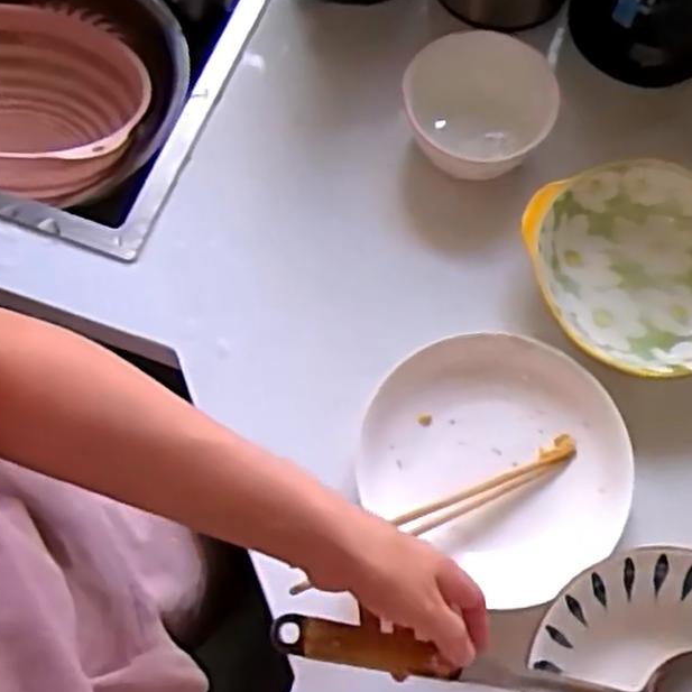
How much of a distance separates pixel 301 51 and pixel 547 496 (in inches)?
18.33

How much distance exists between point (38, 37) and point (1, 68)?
0.186 feet

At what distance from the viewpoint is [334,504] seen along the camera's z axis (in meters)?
0.485

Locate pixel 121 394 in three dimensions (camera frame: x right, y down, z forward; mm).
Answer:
(-119, 25, 471)

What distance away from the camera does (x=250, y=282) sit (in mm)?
758

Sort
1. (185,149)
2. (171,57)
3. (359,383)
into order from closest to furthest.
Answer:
1. (359,383)
2. (185,149)
3. (171,57)

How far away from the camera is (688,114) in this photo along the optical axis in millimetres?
815

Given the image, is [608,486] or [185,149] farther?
[185,149]

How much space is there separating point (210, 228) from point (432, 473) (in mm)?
287

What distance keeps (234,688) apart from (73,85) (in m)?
0.800

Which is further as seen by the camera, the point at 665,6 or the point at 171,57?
the point at 171,57

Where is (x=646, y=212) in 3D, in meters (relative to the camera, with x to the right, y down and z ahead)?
(0.257, -0.114, 0.734)

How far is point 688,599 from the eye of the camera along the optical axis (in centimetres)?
61.6

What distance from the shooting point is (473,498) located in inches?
25.74

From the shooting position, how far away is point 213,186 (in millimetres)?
781

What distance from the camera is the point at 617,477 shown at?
65.8 centimetres

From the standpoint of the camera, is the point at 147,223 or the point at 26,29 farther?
the point at 26,29

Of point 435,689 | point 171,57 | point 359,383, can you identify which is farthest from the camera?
point 171,57

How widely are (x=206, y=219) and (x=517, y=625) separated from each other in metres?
0.423

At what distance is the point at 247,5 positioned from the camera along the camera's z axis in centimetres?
82.1

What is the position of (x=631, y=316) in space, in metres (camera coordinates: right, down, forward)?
(0.239, -0.024, 0.721)

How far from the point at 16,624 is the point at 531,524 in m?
0.397

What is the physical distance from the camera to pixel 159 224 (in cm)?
76.2
